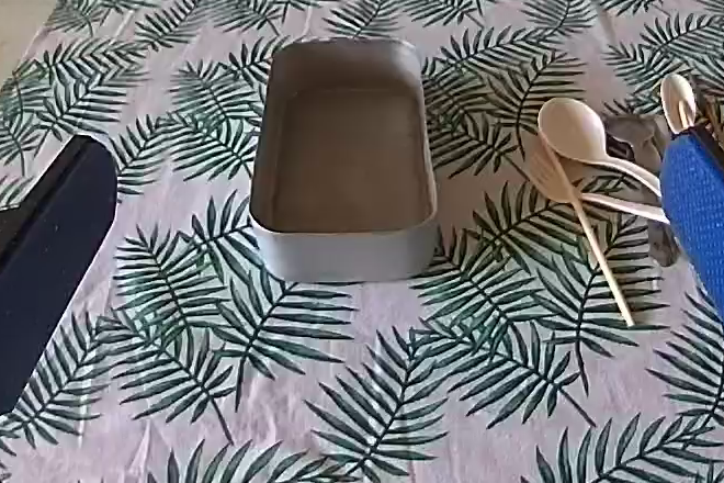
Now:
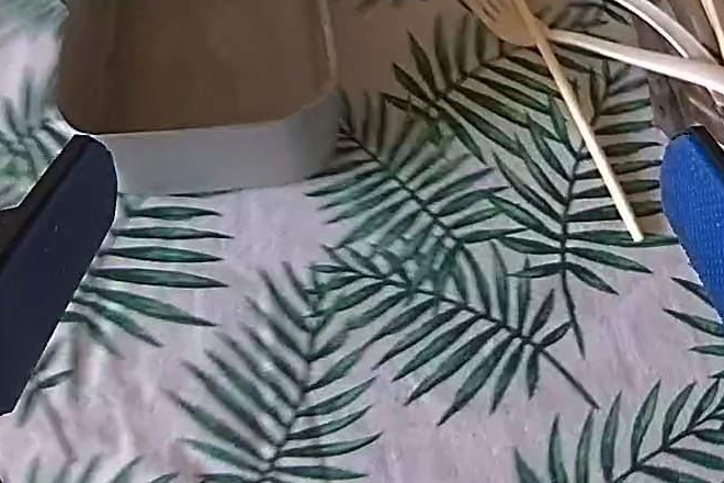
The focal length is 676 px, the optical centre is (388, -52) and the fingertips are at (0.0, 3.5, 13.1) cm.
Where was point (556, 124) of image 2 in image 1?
[580, 252]
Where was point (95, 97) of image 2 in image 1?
[266, 218]
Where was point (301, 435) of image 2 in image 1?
[394, 431]
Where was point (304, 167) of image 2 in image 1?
[409, 270]
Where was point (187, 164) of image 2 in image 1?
[326, 257]
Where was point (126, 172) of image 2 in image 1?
[284, 262]
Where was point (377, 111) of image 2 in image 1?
[460, 239]
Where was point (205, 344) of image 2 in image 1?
[335, 373]
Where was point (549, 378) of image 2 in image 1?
[563, 405]
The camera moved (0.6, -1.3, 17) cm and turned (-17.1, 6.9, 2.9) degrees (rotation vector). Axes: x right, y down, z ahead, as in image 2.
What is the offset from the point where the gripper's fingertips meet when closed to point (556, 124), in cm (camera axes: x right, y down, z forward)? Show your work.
Match in image 1: (580, 252)
Lens distortion: too large to triangulate
Depth by eye: about 30.6 cm
Right of the camera: about 7.9 cm
Down from the camera: about 8.3 cm
Offset = (right, down, depth) - fingertips = (7.9, 8.3, 30.6) - (0.0, 3.5, 13.1) = (7.9, 4.8, 17.5) cm
Is that point where the fingertips would close? no
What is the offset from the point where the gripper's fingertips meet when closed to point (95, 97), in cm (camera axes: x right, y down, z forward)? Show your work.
Match in image 1: (266, 218)
Lens distortion: too large to triangulate
Depth by eye: about 29.4 cm
Right of the camera: about -13.9 cm
Down from the camera: about 7.1 cm
Offset = (right, down, depth) - fingertips = (-13.9, 7.1, 29.4) - (0.0, 3.5, 13.1) = (-13.9, 3.6, 16.3) cm
Is that point where the fingertips would close? no
